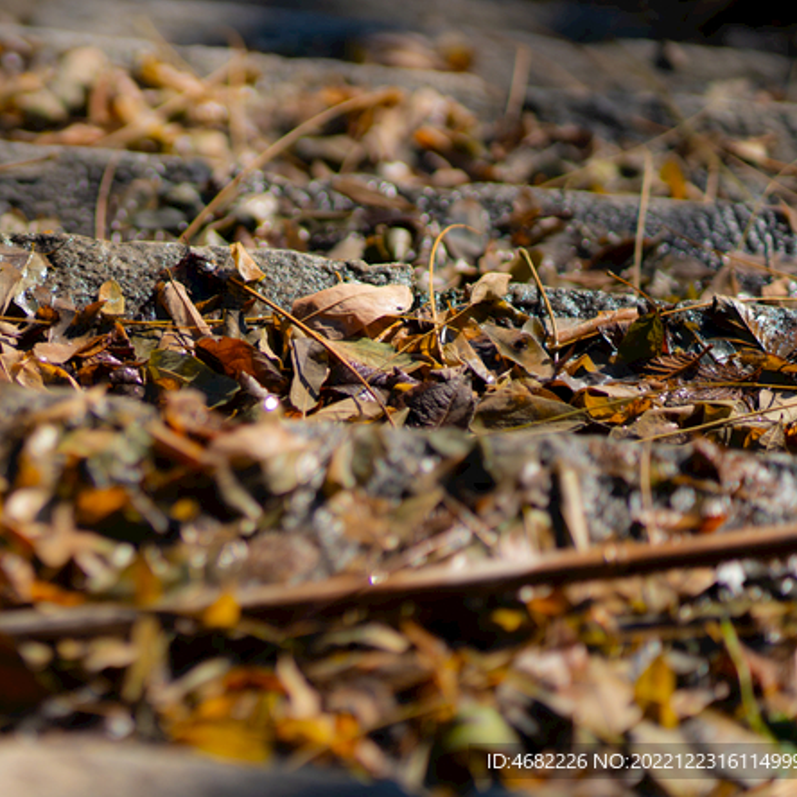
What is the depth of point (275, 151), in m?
2.210
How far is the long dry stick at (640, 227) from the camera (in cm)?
213.2
